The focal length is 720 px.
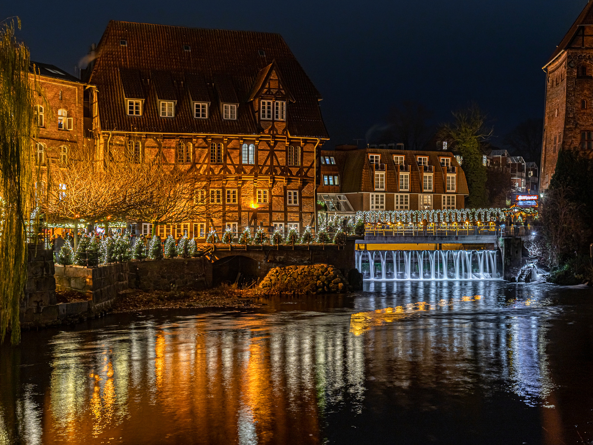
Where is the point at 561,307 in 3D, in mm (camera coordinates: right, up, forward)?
(12164, -3903, 32658)

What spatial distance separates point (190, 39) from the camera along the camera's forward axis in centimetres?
5307

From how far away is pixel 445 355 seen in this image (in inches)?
821

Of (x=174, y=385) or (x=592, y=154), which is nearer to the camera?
(x=174, y=385)

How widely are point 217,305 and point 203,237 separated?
12148mm

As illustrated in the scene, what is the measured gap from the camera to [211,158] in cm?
4894

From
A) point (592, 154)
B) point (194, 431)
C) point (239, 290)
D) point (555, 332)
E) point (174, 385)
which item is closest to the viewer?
point (194, 431)

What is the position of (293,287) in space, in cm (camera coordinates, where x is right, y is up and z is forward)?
(-14, -353, 3866)

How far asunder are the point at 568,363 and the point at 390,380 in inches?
222

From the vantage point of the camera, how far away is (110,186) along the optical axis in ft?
119

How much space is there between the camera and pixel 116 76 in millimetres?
49292

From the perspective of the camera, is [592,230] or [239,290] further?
[592,230]

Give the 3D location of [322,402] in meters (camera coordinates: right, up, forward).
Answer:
(0.55, -3.88, 15.38)

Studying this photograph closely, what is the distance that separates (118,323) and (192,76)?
27558 mm

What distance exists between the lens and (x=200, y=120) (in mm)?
49014

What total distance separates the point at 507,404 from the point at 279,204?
118 feet

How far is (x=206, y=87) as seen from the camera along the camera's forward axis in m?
50.7

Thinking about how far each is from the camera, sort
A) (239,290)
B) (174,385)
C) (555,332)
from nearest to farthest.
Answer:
(174,385), (555,332), (239,290)

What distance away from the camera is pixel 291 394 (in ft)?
52.8

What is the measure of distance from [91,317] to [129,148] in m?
20.9

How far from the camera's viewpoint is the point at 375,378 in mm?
17784

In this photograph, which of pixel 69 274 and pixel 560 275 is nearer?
pixel 69 274

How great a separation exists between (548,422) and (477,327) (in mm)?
12789
